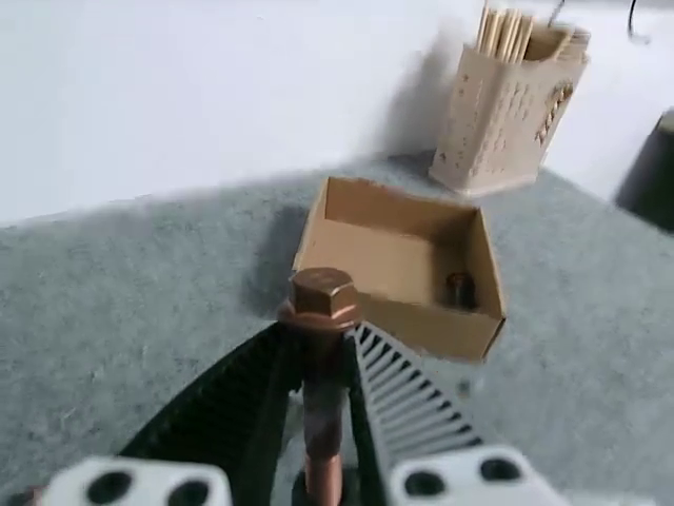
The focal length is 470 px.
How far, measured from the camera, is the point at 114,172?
41.9cm

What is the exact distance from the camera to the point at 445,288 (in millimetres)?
423

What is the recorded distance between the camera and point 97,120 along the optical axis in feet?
1.27

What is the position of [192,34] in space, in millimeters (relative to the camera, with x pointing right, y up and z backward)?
(-119, 179, -393)

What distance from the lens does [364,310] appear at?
331 millimetres

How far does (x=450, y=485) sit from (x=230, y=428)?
1.65 inches

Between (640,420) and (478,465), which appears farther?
(640,420)

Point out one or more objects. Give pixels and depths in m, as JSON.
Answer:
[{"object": "bolt", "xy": [321, 298], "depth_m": 0.114}]

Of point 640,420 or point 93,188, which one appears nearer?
point 640,420

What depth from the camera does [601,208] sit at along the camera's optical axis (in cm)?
58.8

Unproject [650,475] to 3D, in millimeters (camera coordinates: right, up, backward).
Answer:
(198, -142, -300)

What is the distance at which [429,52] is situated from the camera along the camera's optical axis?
544 mm

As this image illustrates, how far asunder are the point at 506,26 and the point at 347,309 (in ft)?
1.51

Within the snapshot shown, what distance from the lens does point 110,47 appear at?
1.197ft

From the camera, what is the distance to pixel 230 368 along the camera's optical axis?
0.11 metres

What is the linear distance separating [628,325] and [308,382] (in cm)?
39.3

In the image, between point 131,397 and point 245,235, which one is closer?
point 131,397

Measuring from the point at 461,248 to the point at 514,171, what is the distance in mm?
155
